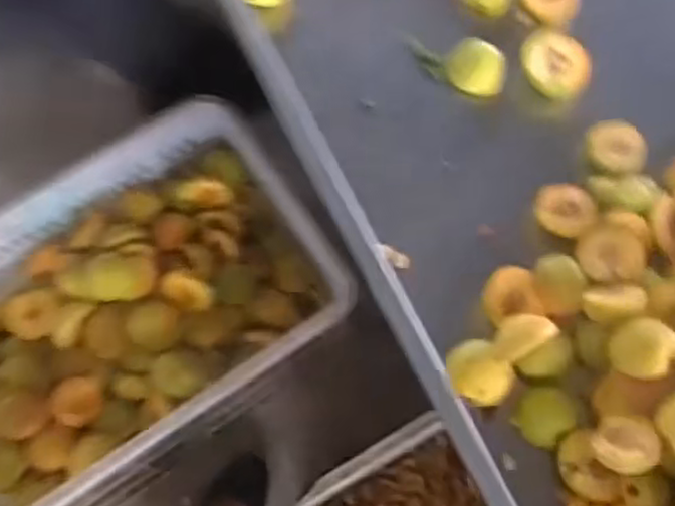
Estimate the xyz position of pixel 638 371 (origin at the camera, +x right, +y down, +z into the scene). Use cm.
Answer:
(27.6, 10.8, 65.9)

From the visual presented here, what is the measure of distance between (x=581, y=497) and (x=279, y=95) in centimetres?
49.5

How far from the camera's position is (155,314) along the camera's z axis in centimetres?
94.7

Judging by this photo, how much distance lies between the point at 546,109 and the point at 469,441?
402 mm

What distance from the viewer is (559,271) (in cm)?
74.0

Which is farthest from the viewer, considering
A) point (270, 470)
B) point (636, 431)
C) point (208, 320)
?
point (270, 470)

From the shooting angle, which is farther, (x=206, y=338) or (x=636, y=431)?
(x=206, y=338)

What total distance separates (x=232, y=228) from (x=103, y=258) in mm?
172

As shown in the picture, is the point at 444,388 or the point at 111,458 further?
the point at 111,458

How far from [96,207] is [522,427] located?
62.6cm

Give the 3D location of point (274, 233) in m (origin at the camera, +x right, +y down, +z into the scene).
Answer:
(-0.086, -0.029, 1.028)

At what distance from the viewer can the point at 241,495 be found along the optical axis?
42.12 inches

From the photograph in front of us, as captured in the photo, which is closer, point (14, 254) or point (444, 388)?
point (444, 388)

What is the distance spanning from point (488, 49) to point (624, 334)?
34.2 centimetres

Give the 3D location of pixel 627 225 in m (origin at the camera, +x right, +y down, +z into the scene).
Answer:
(0.302, -0.029, 0.744)

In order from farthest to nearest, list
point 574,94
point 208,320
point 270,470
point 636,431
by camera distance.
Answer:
point 270,470 > point 208,320 > point 574,94 > point 636,431

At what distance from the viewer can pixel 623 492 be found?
2.098ft

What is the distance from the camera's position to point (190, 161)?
1.014 metres

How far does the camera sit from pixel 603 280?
735 millimetres

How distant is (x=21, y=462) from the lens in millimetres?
979

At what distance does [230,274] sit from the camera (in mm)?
975

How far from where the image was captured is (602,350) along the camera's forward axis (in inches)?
27.83

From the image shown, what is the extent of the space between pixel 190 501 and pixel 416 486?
0.324 metres
